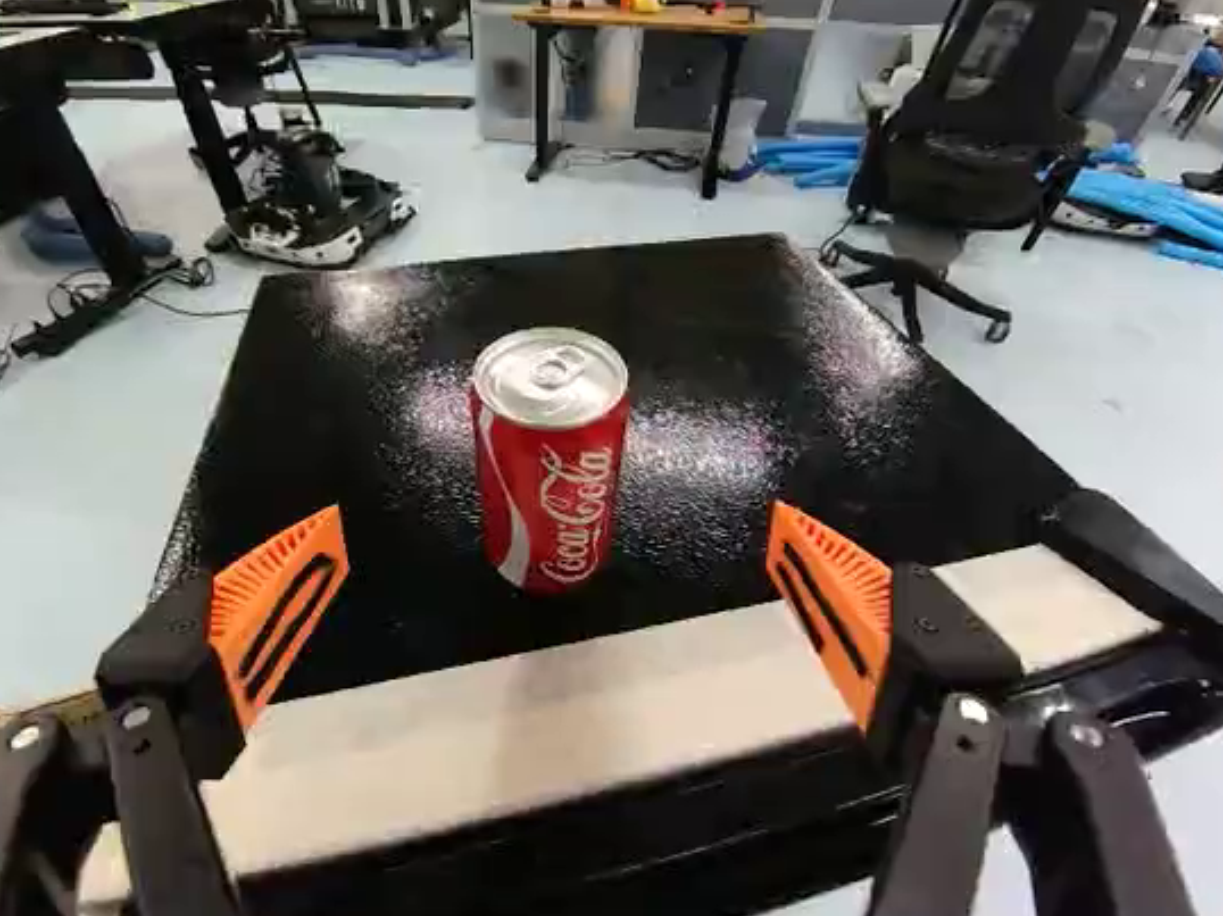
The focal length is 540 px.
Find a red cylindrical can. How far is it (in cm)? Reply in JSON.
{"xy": [546, 396], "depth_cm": 18.3}
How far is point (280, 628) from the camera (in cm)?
14.2
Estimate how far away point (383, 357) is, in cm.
37.1
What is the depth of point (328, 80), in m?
4.140
